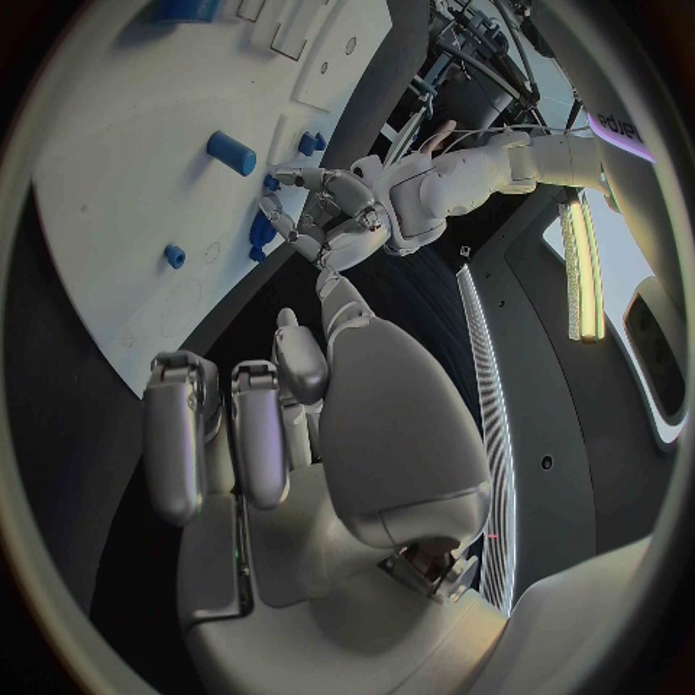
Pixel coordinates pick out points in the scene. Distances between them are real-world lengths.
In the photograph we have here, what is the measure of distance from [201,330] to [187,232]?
0.165 meters

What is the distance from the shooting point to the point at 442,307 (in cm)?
210.6

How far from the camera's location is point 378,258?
1.722m

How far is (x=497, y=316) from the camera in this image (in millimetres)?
2037

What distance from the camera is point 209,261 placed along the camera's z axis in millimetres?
185

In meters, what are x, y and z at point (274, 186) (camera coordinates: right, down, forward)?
(-0.086, -0.164, 0.207)

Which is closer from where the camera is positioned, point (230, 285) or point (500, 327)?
point (230, 285)

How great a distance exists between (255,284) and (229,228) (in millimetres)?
223

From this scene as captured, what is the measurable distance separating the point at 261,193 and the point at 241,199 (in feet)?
0.139

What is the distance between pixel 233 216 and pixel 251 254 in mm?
96

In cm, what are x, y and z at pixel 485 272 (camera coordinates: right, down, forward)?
(226.9, -93.5, 249.6)

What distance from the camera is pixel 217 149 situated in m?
0.093

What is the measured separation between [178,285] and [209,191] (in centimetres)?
8.1

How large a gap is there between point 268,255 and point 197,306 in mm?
204

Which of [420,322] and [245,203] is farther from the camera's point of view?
[420,322]

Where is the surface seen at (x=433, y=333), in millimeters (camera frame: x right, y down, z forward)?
(878, -101, 1744)

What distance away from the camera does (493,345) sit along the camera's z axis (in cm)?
196.3

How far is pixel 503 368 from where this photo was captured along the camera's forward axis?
1.719m

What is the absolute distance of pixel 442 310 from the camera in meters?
2.076

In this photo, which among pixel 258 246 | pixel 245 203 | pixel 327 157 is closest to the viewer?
pixel 245 203

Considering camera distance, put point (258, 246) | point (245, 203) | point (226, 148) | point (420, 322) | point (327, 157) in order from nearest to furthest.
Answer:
point (226, 148), point (245, 203), point (258, 246), point (327, 157), point (420, 322)

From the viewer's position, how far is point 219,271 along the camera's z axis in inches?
8.64
